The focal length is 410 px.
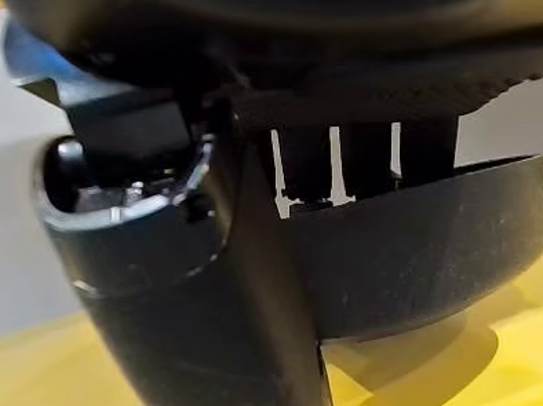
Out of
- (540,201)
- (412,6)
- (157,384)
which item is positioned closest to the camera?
(412,6)

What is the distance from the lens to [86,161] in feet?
0.220

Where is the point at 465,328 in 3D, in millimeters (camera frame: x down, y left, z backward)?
(48, -74, -148)

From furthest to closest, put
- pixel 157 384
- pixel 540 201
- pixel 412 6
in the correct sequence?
pixel 540 201 → pixel 157 384 → pixel 412 6

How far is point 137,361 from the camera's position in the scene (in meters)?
0.071

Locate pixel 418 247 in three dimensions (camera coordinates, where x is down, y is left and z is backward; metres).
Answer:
(0.009, -0.032, -0.086)

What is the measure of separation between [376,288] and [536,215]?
0.048 metres

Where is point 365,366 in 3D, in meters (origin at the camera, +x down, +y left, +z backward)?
(0.061, -0.035, -0.147)

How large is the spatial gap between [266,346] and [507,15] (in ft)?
0.202

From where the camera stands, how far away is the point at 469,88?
6.8 centimetres

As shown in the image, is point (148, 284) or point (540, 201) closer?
point (148, 284)

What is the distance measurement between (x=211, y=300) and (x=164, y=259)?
1.0cm

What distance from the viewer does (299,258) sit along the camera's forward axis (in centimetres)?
8.4

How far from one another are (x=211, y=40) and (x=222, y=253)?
0.100 ft

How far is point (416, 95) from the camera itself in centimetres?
6.8

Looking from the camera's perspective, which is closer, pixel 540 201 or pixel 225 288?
pixel 225 288

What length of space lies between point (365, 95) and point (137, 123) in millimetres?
35

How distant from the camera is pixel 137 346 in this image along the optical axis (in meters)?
0.070

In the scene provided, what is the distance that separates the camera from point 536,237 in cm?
9.7

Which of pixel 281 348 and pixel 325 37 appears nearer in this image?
pixel 325 37

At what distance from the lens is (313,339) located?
83 millimetres

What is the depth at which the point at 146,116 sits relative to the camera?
6.5 cm
